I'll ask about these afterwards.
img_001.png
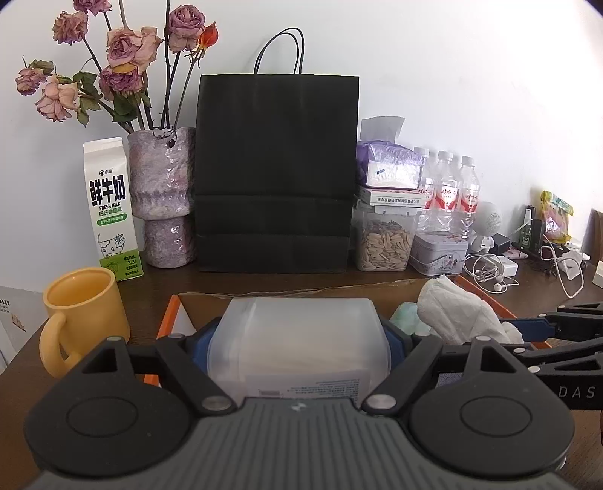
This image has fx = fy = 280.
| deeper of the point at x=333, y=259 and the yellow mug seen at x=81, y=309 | the point at x=333, y=259 |
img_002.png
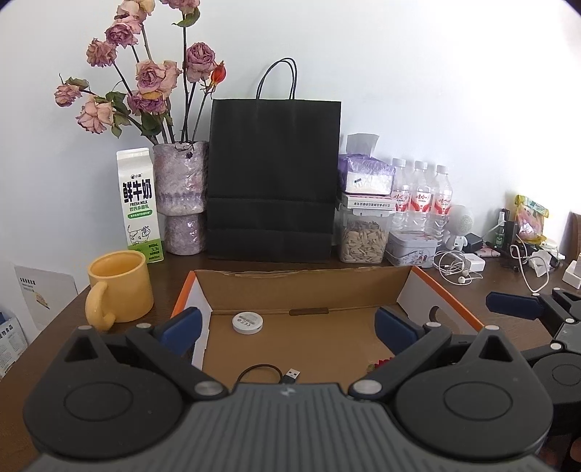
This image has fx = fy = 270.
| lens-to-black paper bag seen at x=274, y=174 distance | 19.8 inches |
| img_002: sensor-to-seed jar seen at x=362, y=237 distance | 21.1 inches |
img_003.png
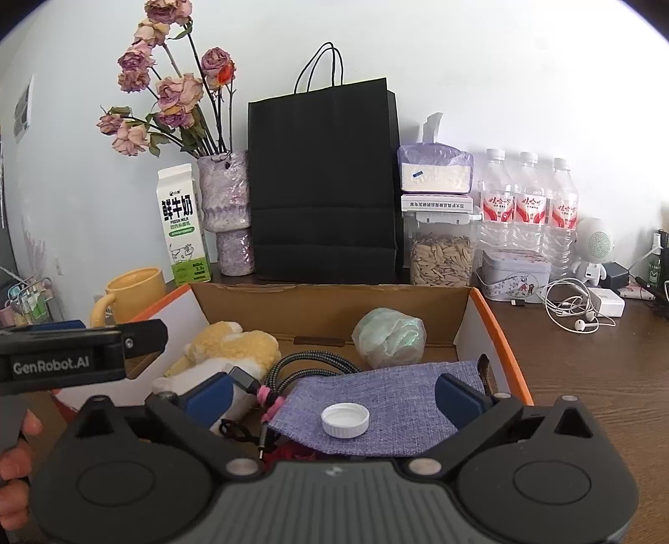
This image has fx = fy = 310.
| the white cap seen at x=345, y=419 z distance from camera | 6.8 inches |
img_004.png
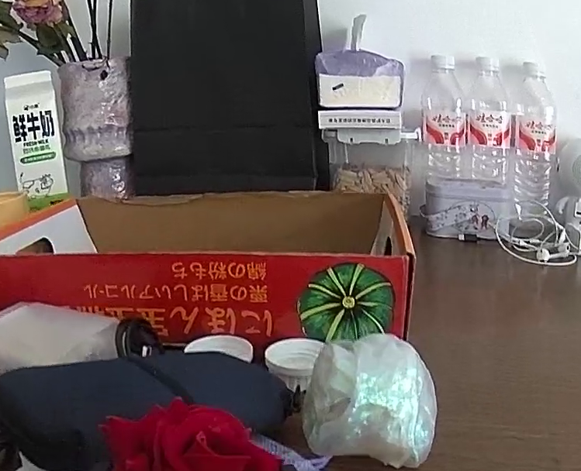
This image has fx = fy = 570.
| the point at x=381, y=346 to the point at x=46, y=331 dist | 7.6 inches |
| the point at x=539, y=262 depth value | 23.0 inches |
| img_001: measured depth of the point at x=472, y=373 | 2.6 inches |
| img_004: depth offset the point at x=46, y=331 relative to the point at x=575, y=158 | -15.0 inches |
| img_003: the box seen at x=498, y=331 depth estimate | 8.1 inches |
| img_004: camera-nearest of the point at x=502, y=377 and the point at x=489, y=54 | the point at x=502, y=377 |
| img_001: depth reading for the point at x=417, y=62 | 17.8 inches |
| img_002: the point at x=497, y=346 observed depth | 2.7 inches |
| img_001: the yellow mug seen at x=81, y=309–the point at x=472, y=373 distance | 11.7 inches |
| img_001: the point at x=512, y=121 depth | 19.9 inches |
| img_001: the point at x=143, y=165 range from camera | 14.9 inches |
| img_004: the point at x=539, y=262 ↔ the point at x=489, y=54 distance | 12.6 inches |
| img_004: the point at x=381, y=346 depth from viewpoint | 9.9 inches |
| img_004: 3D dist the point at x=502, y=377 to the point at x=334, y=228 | 10.2 inches |
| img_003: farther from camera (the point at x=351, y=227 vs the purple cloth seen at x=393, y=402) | the point at x=351, y=227 |
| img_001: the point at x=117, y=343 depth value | 3.2 inches |
